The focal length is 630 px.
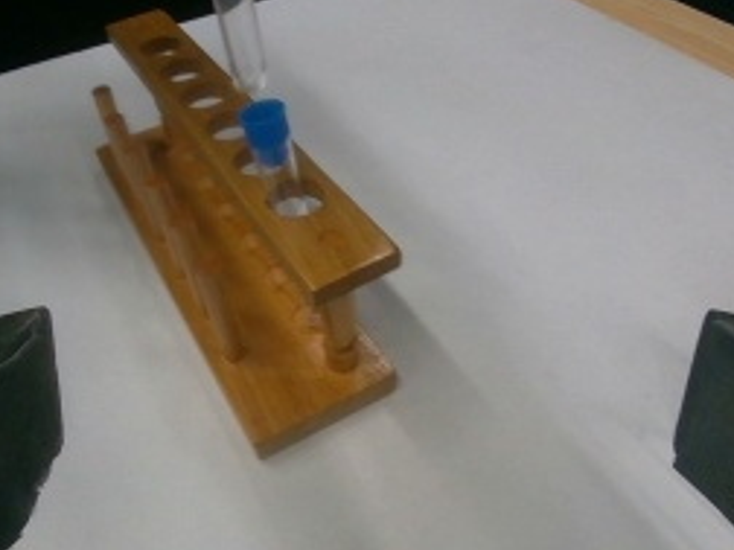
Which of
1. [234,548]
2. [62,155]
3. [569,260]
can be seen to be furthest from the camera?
[62,155]

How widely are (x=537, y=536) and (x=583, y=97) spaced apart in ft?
0.996

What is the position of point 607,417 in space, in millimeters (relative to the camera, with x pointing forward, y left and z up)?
(271, -99, -59)

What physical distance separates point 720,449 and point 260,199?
186mm

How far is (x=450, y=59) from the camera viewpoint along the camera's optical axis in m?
0.477

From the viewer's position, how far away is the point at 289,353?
0.276m

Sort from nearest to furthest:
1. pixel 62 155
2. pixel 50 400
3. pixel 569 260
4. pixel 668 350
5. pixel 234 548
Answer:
pixel 50 400 → pixel 234 548 → pixel 668 350 → pixel 569 260 → pixel 62 155

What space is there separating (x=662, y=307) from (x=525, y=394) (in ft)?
0.280

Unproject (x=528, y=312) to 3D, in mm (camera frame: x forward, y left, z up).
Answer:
(311, -76, -18)

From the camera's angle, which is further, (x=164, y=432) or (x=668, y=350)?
(x=668, y=350)

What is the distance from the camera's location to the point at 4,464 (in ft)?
0.224

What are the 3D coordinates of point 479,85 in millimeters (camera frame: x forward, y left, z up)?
(451, -76, 130)

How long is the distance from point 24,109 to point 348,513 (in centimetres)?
39.2

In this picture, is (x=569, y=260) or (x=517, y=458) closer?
(x=517, y=458)

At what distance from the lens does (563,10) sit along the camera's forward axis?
0.525m

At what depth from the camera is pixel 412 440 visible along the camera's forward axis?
10.37 inches

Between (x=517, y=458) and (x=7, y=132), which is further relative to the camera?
(x=7, y=132)

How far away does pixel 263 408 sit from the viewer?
0.257m

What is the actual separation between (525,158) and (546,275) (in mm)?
96

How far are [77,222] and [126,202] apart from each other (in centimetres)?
3.5

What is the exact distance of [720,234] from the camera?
34.5cm

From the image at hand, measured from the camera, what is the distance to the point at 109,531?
0.235 metres

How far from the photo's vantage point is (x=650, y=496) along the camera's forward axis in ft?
0.813
